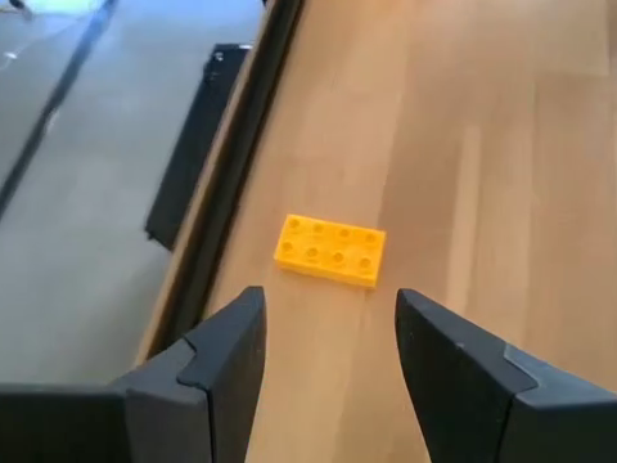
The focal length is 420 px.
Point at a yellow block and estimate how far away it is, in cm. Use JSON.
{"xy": [329, 248], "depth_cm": 26.1}
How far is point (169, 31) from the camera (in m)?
1.709
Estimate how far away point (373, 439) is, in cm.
22.8
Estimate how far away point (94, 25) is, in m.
1.826
